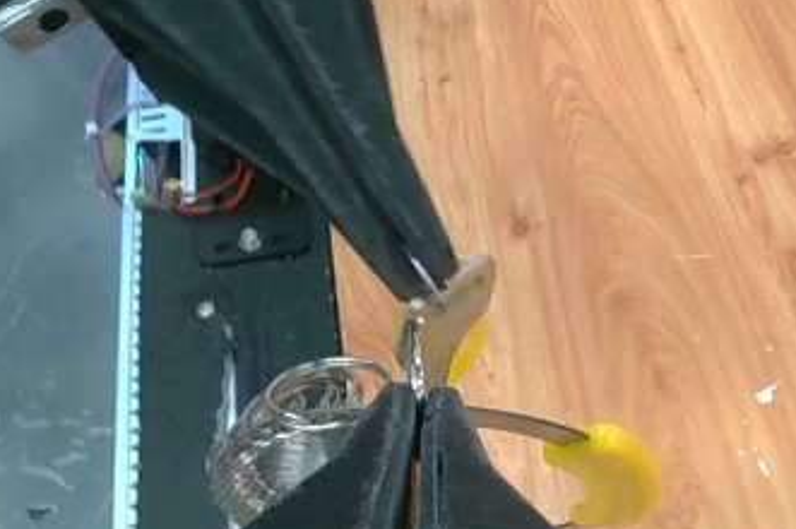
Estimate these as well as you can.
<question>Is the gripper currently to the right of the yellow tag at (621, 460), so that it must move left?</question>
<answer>no</answer>
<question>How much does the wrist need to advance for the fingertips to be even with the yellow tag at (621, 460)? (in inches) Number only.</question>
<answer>0.6</answer>
